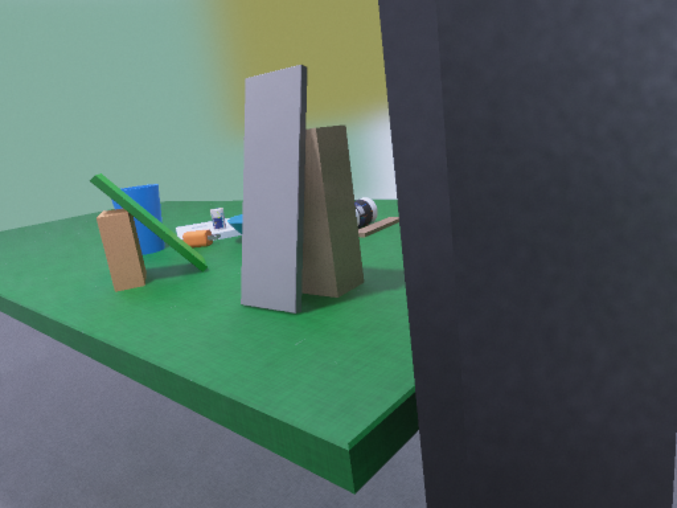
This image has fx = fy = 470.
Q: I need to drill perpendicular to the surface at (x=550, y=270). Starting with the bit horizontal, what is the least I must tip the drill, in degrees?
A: 0
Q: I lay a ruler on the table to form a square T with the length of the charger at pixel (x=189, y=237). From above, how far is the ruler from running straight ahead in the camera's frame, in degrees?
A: 7
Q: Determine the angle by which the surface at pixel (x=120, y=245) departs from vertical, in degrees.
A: 0
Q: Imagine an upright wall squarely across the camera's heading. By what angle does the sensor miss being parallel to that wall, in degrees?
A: 14
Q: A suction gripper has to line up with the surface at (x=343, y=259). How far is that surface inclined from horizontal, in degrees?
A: 90
